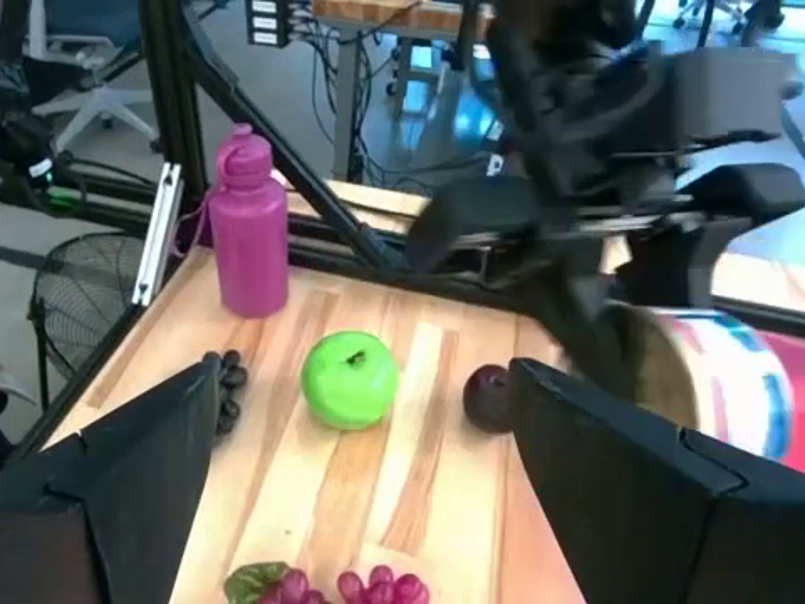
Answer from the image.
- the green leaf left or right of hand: Left
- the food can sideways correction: Right 13.2cm
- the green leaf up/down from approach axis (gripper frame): Down 23.3cm
